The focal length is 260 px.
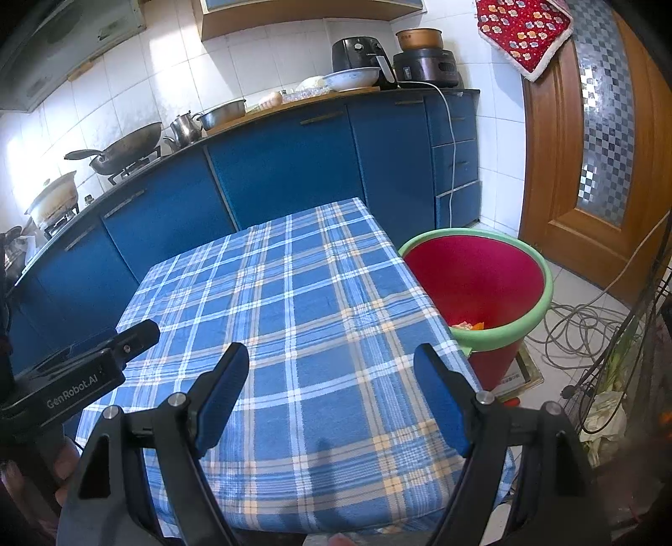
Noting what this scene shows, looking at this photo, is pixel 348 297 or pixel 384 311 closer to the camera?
pixel 384 311

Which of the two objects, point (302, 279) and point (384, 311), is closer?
point (384, 311)

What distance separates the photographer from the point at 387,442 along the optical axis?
0.169 m

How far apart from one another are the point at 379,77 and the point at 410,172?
0.423 meters

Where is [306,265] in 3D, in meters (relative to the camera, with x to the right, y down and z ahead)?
(-0.040, -0.020, 0.390)

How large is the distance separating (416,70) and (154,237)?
4.043ft

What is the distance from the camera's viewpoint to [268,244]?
0.478 metres

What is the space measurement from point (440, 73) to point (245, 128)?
89.3 cm

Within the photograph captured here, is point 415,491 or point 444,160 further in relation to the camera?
point 444,160

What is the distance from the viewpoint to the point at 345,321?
0.927 ft

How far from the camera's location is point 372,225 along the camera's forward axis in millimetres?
438

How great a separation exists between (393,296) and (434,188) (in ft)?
3.154

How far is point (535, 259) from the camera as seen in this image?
304mm

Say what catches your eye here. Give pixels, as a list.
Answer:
- wooden door (588, 146)

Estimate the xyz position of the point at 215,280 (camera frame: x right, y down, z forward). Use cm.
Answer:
(-20.8, 0.4, 42.3)

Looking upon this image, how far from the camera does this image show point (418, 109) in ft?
2.718

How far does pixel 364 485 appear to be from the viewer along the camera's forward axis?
14.5 cm

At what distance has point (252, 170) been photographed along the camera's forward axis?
0.686 metres
